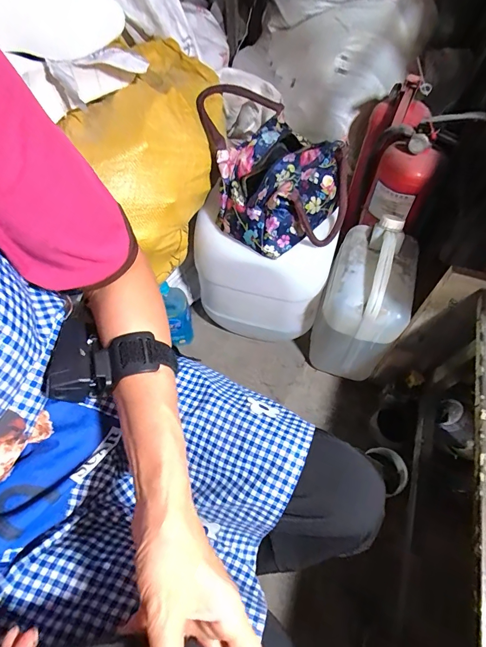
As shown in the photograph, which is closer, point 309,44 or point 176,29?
point 176,29

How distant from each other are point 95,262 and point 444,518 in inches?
30.64

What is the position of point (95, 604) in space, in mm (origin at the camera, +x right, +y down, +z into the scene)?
(-116, 222, 284)

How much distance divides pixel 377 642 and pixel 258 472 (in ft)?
1.692

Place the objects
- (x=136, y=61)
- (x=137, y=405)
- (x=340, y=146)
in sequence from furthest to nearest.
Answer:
(x=340, y=146) → (x=136, y=61) → (x=137, y=405)

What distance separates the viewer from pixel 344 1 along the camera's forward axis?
798 mm

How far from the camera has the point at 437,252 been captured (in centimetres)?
74.9

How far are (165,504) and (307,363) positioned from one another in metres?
0.680

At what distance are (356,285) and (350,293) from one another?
0.073 feet

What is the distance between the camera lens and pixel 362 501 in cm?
34.7

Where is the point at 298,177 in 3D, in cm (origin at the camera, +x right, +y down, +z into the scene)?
(8.7, -23.1, 57.0)

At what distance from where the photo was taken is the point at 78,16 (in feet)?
1.506

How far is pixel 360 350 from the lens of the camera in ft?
2.345

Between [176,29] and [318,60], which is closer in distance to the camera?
[176,29]

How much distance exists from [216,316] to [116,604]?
628 mm

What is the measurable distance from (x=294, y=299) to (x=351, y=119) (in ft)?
1.676

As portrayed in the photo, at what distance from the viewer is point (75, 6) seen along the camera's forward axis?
452 millimetres

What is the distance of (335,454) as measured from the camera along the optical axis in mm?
366

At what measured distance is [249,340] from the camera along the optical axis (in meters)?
0.915

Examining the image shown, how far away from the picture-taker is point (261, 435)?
1.207 feet

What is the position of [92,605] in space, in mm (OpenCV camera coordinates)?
(-118, 222, 284)

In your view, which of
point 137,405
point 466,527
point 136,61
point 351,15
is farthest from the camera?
point 351,15
